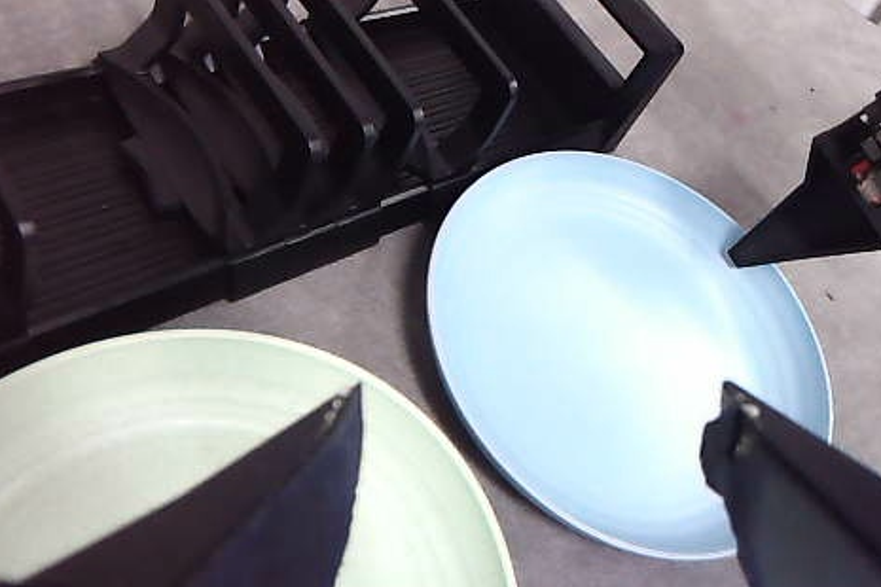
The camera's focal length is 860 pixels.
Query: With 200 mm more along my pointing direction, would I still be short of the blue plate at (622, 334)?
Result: yes
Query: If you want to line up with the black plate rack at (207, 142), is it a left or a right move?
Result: left
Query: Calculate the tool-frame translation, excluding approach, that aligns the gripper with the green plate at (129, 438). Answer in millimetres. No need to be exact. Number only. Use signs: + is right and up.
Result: (-137, -91)
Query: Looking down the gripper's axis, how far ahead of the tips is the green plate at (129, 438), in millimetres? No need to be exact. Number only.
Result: 140
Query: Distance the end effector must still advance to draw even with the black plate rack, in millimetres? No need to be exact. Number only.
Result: 235
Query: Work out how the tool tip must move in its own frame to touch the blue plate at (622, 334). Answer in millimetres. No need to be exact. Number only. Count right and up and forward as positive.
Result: (37, -112, 257)
